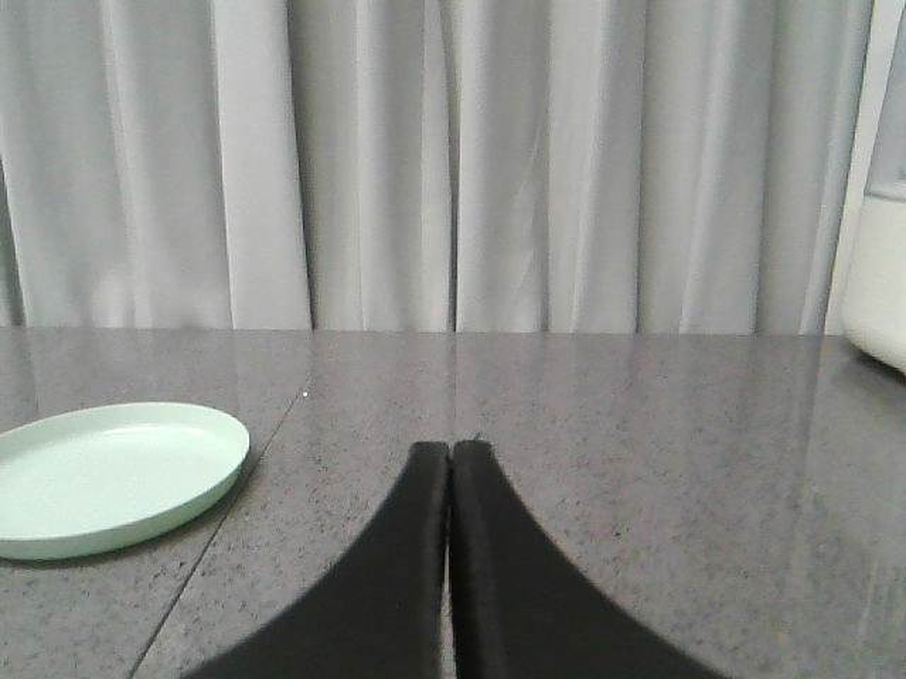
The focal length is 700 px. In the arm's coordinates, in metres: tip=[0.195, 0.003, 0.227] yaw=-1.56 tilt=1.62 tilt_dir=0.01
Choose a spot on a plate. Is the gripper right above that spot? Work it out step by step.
Plate: at (108, 477)
Going straight down, the gripper lands: below the image
Offset right in the image ≈ -0.216 m
Offset up in the image ≈ 0.296 m
Image right, in the arm's axes = (cos(yaw), sin(yaw)) = (cos(-1.56), sin(-1.56)) = (0.011, -1.000)
Image up, in the arm's axes = (-sin(yaw), cos(yaw)) = (1.000, 0.011)
Move = offset right * image right + offset up * image up = -0.216 * (0.011, -1.000) + 0.296 * (1.000, 0.011) = (0.294, 0.219) m
Goal = tip + move = (0.195, 0.003) + (0.294, 0.219) = (0.489, 0.222) m
Distance to move = sqrt(0.294^2 + 0.219^2) = 0.367 m
Lined up (within 0.02 m)? 0.367 >= 0.02, so no
